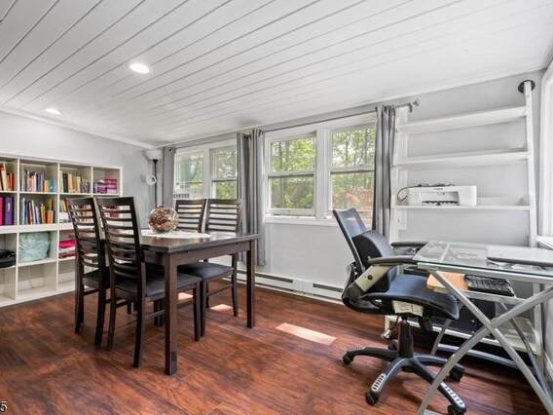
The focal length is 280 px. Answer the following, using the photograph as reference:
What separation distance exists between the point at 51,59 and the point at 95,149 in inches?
81.2

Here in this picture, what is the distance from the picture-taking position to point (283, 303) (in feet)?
9.69

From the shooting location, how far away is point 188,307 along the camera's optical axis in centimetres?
274

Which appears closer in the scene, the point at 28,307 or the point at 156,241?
the point at 156,241

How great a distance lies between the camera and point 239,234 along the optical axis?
2425 millimetres

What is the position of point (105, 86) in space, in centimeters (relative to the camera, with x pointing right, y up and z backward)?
(-149, 105, -239)

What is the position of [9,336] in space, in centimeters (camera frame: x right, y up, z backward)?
(-204, -98, -206)

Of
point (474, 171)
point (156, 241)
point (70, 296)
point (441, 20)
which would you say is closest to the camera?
point (441, 20)

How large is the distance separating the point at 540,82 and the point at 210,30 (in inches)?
91.4

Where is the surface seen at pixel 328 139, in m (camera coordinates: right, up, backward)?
(0.57, 0.75, -3.15)

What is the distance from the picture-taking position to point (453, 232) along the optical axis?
7.91ft

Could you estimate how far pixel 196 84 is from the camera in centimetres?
238

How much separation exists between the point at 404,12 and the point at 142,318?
2301 millimetres

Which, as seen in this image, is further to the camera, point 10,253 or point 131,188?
point 131,188

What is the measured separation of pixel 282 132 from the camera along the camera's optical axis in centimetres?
342

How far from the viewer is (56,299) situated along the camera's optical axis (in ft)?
9.61

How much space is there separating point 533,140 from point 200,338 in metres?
2.80

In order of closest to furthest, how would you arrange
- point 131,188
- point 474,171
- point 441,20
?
point 441,20, point 474,171, point 131,188

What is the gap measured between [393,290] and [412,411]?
1.92 feet

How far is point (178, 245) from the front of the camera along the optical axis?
1699mm

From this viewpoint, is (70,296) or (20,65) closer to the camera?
(20,65)

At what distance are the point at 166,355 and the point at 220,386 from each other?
38 centimetres

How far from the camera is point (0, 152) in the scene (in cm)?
282
